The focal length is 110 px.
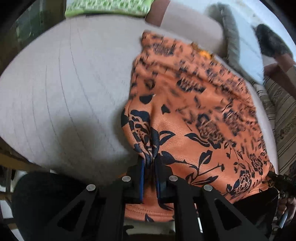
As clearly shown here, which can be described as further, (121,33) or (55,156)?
(121,33)

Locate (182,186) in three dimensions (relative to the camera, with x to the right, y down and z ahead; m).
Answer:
(0.022, 0.038, 0.064)

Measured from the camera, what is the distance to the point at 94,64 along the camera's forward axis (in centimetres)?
19.1

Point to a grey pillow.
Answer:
[231, 40]

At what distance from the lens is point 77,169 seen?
0.118 m

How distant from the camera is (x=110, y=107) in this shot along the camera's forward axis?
0.160 m

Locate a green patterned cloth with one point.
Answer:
(109, 7)

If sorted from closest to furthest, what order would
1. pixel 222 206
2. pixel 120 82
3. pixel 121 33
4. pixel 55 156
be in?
1. pixel 222 206
2. pixel 55 156
3. pixel 120 82
4. pixel 121 33

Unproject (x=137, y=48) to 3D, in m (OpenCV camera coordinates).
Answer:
(-0.028, -0.212, 0.256)

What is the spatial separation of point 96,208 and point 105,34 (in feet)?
1.423

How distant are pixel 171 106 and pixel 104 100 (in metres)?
0.100

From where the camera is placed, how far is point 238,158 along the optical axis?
0.485ft

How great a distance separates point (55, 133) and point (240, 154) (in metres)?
0.309

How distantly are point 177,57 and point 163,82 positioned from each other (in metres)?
0.110

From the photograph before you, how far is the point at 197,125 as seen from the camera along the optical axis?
0.158 metres

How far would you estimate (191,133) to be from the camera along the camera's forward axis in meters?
0.138

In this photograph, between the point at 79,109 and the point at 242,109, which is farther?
the point at 242,109

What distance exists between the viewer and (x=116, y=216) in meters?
0.041

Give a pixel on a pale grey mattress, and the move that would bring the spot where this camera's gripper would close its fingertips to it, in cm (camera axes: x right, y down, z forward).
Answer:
[64, 92], offset (-14.0, -9.2, 1.7)

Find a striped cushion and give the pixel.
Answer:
(277, 103)

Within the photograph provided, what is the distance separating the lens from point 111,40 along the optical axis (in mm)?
252
